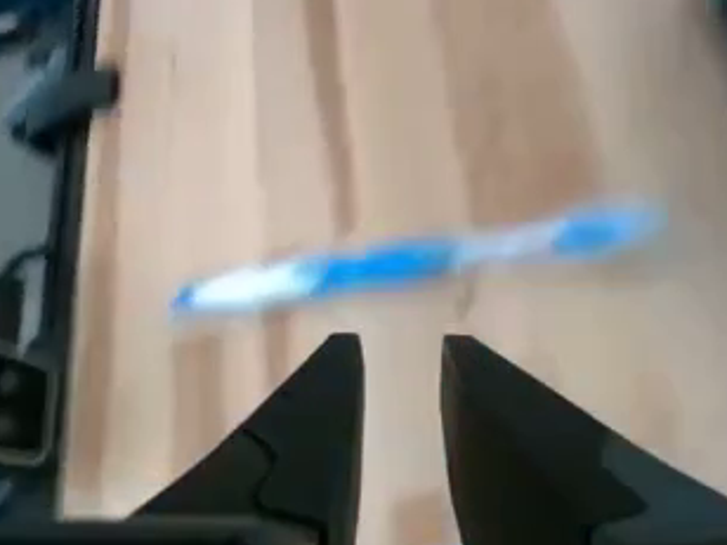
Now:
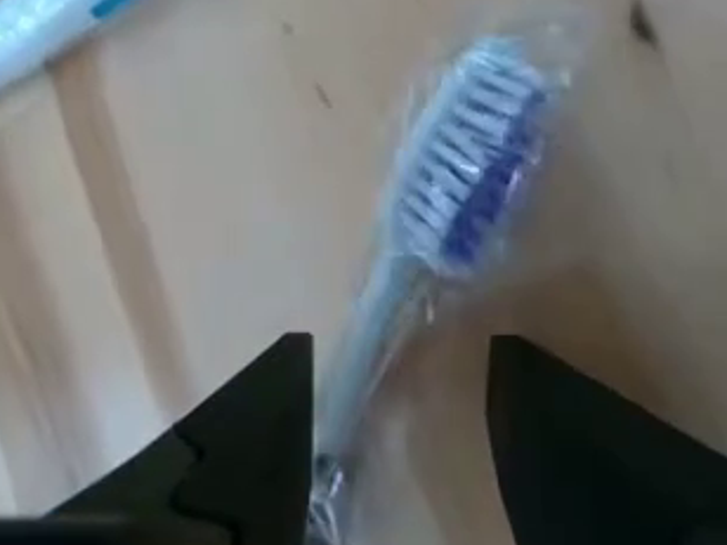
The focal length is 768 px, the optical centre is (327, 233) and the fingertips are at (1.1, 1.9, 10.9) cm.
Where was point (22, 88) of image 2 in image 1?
[244, 316]
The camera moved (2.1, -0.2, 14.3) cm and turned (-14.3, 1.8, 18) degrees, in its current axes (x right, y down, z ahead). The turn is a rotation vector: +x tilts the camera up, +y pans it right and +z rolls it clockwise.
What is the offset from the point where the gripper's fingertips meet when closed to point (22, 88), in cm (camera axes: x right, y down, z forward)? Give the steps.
Same point in image 1: (244, 316)
Lens distortion: small
Corrected for the turn = (244, 316) rotated by (14.3, -1.8, -18) degrees = (220, 152)
Shift in x = 220 - 22 = 198 px
Pixels from centre = 220 - 327 = -107 px
Depth = (focal length × move right - pixels from centre × move ahead) / shift = (768 × 2.1 - (-107) × 14.3) / 198 = (1612.8 - (-1530.1)) / 198 = 3142.9 / 198 = 15.9 cm
Right of the camera = (x - centre x) × depth / focal length = (22 - 327) × 15.9 / 768 = -6.3 cm
Down from the camera = (y - centre y) × depth / focal length = (88 - 233) × 15.9 / 768 = -3.0 cm
From the fingertips = (right, down, depth) - fingertips = (-6.3, -3.0, 15.9) - (1.1, 1.9, 10.9) = (-7.4, -4.9, 5.0) cm
Between the fingers? no
